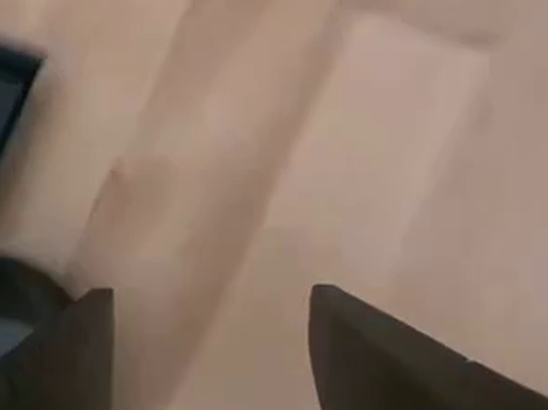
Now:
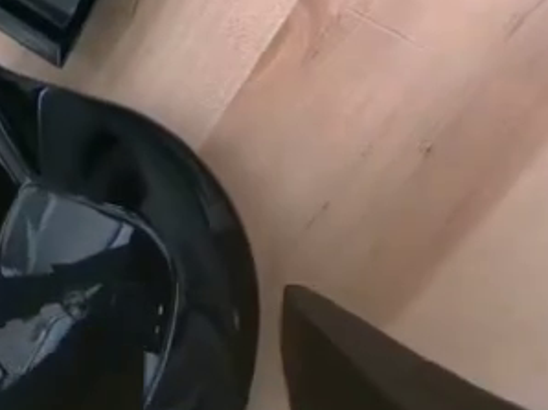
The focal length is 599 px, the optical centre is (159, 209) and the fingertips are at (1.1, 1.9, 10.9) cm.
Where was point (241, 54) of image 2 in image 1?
[80, 209]
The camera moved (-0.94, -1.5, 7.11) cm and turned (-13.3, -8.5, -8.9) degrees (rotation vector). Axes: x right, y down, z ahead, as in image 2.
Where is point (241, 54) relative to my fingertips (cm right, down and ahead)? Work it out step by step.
Same point in image 1: (80, 209)
Lens distortion: small
Corrected for the turn = (80, 209) rotated by (13.3, 8.5, 8.9) degrees = (180, 63)
Parallax in x = 180 - 241 = -61 px
Pixels from centre = 180 - 159 = 21 px
Depth = (focal length · move right - pixels from centre · move ahead) / parallax = (599 · (-0.94) - 21 · 7.11) / (-61) = (-563.06 - 149.31) / (-61) = -712.37 / (-61) = 11.7 cm
Right of the camera = (x - centre x) · depth / focal length = (241 - 159) · 11.7 / 599 = 1.6 cm
Down from the camera = (y - centre y) · depth / focal length = (54 - 209) · 11.7 / 599 = -3.0 cm
From the fingertips = (right, down, depth) - fingertips = (1.6, -3.0, 11.7) - (1.1, 1.9, 10.9) = (0.5, -4.9, 0.8) cm
Between the fingers? no
